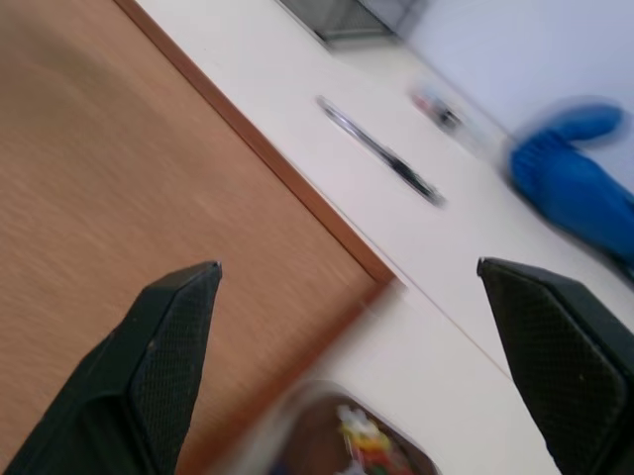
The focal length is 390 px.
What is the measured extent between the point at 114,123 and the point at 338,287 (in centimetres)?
17.2

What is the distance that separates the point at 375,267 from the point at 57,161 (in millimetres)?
198

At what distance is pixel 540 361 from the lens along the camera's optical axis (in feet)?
0.250

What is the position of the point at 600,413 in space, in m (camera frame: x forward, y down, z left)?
(0.061, 0.027, -0.045)

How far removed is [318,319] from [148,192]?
120 millimetres

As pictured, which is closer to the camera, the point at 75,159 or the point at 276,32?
the point at 75,159

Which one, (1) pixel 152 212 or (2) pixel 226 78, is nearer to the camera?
(1) pixel 152 212

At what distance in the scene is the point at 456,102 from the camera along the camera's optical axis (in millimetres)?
532

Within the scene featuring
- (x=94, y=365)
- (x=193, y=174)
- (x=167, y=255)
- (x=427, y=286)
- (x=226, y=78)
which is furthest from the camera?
(x=226, y=78)

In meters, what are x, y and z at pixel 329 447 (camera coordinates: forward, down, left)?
(0.183, 0.098, -0.008)

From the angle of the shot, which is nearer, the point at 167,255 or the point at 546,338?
the point at 546,338

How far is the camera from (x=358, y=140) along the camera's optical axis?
0.364 m

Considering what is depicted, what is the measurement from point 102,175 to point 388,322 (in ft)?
0.618

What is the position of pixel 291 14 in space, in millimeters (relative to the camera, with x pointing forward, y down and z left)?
(463, -271, 24)

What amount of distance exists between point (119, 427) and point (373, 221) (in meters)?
0.257

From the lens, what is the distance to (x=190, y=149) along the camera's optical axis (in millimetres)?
255

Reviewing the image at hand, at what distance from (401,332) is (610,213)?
0.978 ft

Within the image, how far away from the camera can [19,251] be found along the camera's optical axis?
0.172m

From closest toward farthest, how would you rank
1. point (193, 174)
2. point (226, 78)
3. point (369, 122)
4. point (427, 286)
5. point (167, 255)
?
point (167, 255), point (193, 174), point (427, 286), point (226, 78), point (369, 122)

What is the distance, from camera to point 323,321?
22.3cm

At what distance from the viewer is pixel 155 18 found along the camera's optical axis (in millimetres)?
332

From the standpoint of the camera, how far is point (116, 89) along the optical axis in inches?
10.12

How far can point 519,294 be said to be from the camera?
84mm
